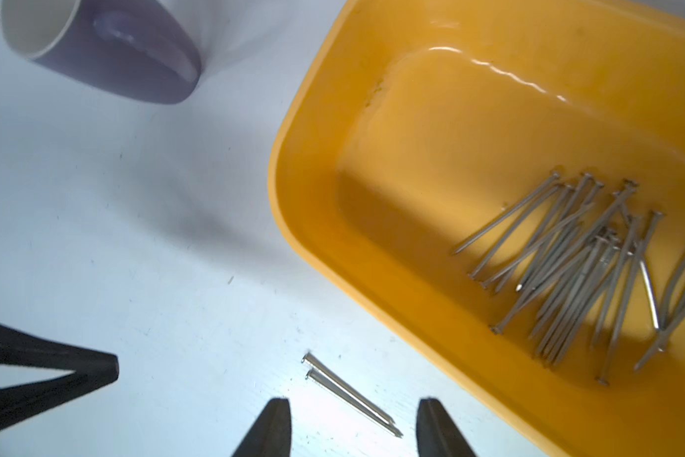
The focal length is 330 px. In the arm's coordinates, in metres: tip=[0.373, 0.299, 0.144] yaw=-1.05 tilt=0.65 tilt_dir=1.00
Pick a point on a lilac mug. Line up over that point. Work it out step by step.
Lilac mug: at (84, 23)
Spot straight below the gripper: (418, 330)
Error right in the image ≈ -0.178 m
Error up in the image ≈ 0.168 m
Image right, in the arm's axes = (cos(yaw), sin(yaw)) = (cos(-1.05), sin(-1.05)) = (0.498, -0.867)
Image up, in the arm's axes = (-sin(yaw), cos(yaw)) = (0.867, 0.498)
Move = error right · image right + error up · image up = -0.178 · (0.498, -0.867) + 0.168 · (0.867, 0.498) = (0.057, 0.238) m
Target = tip + move = (0.373, 0.299) + (0.057, 0.238) = (0.430, 0.537) m
Distance to move = √(0.057² + 0.238²) = 0.245 m
Already lined up (within 0.02 m)? 0.245 ≥ 0.02, so no
